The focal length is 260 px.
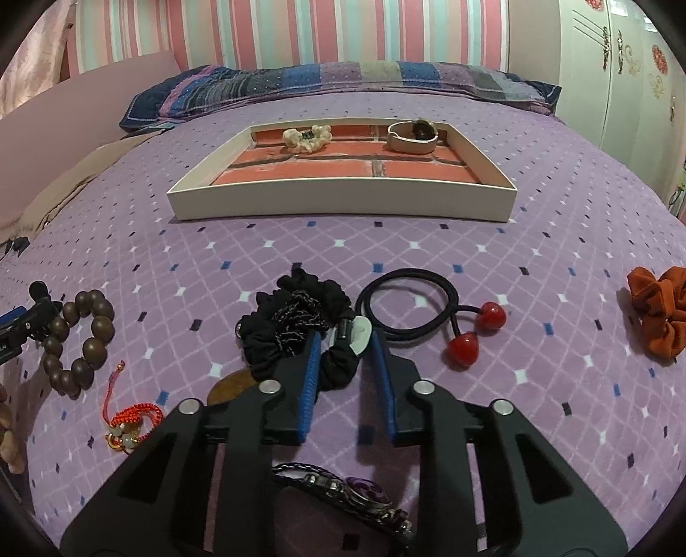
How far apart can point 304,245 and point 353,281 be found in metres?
0.051

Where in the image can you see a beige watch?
(412, 135)

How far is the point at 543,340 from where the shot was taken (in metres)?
0.116

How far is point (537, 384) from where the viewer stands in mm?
99

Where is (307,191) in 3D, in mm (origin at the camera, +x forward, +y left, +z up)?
(206, 28, 66)

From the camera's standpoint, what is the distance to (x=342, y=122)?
37.0cm

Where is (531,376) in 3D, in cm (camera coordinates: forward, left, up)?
(10.4, -9.8, -5.4)

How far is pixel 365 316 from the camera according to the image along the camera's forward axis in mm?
140

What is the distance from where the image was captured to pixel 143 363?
0.121m

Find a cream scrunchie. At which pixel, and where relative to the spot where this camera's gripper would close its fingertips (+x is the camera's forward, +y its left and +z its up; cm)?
(307, 137), offset (22.4, 5.3, 23.6)

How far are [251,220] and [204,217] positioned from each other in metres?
0.056

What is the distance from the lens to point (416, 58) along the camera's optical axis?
46.84 inches

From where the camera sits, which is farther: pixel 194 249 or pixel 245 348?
pixel 194 249

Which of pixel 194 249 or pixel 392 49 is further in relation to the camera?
pixel 392 49

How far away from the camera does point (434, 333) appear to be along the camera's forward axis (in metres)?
0.130

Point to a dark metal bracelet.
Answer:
(343, 489)

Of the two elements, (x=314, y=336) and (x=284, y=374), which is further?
(x=314, y=336)

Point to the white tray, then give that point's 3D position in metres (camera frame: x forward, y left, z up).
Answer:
(343, 199), at (0.208, -0.001, 0.058)

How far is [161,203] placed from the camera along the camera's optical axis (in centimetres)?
27.7

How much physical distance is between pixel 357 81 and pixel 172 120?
0.886 metres

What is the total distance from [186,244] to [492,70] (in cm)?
173.6

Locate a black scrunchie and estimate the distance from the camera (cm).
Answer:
[296, 330], 12.1 cm

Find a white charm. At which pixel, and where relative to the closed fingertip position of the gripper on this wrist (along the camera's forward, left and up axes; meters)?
[359, 336], offset (-0.008, -0.007, 0.006)
